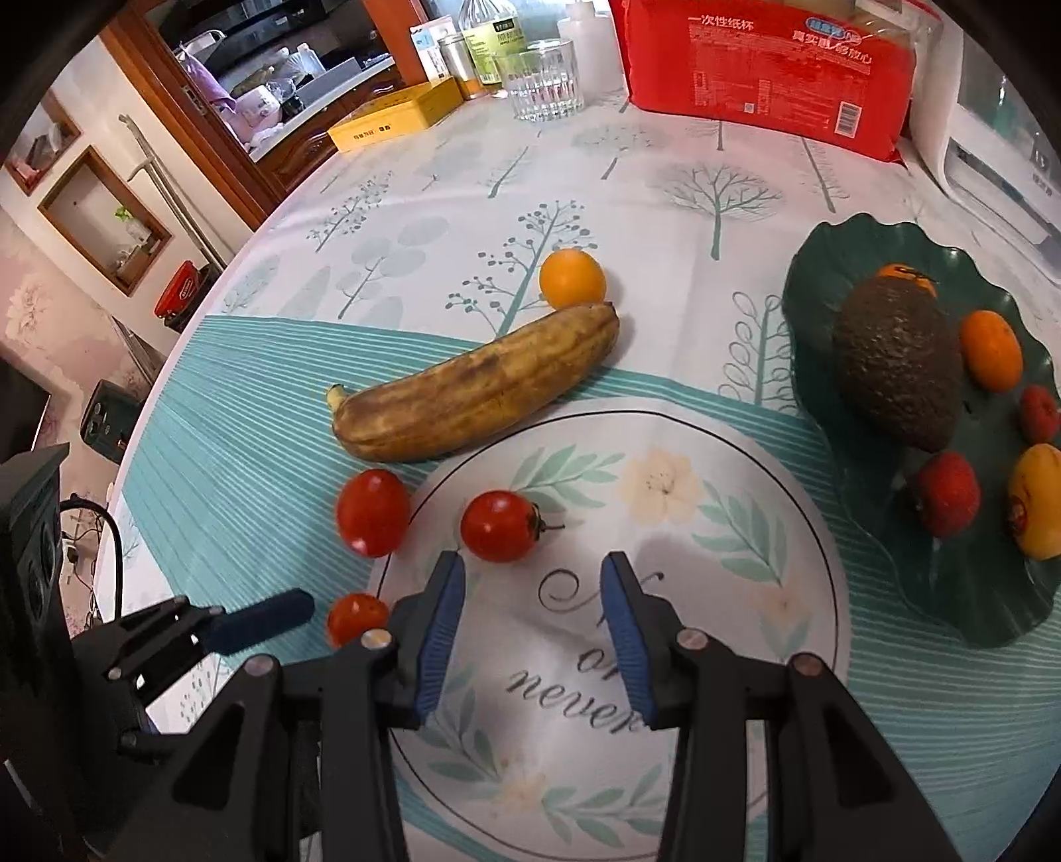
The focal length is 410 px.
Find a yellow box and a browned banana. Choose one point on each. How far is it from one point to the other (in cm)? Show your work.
Yellow box: at (397, 119), depth ≈ 36.2 cm
Browned banana: at (478, 384), depth ≈ 15.3 cm
Offset across the image ≈ 43.0 cm
Depth offset = 36.2 − 15.3 = 20.9 cm
Distance = √(offset across the image² + depth offset²) = √(43.0² + 20.9²) = 47.8 cm
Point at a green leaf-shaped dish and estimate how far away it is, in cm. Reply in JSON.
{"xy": [828, 264], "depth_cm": 14.8}
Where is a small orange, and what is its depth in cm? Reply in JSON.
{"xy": [571, 279], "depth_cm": 17.2}
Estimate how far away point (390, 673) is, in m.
0.070
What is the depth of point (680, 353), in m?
0.172
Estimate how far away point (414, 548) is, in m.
0.167
